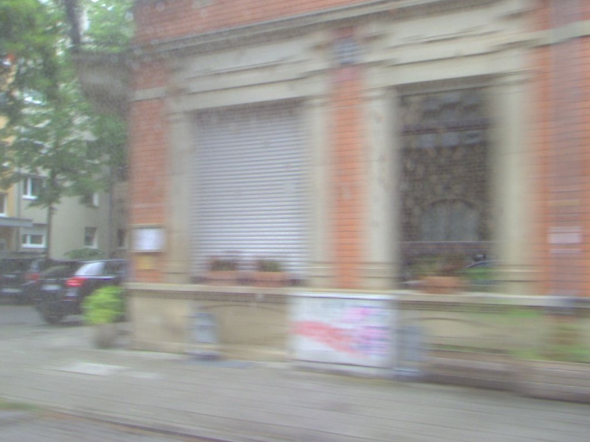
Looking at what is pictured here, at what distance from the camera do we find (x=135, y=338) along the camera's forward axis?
8.54m

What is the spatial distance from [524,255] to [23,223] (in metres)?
30.0

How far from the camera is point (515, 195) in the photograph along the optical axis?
6.76 metres

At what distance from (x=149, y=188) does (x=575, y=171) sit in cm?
550

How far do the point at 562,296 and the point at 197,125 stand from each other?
5.15 m

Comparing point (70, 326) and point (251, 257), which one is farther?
point (70, 326)

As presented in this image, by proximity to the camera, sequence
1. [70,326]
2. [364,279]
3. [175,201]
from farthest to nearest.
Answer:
[70,326], [175,201], [364,279]

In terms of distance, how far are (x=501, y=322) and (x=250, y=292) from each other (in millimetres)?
3094

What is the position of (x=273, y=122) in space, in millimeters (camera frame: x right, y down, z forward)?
(-315, -1293, 8150)

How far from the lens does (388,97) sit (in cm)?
736

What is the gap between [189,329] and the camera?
8136 millimetres

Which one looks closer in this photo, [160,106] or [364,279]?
[364,279]

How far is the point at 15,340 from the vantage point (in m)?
9.68

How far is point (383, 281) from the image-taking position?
23.6ft

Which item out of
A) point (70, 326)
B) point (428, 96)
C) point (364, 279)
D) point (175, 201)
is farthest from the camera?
point (70, 326)

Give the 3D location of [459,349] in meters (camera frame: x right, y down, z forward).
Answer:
(1.79, 1.36, 6.65)

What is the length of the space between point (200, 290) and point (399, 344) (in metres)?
2.76

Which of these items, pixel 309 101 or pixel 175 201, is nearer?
pixel 309 101

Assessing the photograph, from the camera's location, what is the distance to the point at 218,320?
8.05m

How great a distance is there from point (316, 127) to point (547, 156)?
2.67 meters

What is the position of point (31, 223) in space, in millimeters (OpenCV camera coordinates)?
(-14692, 127, 31715)

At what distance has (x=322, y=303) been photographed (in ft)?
23.2

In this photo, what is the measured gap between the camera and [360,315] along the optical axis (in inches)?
273
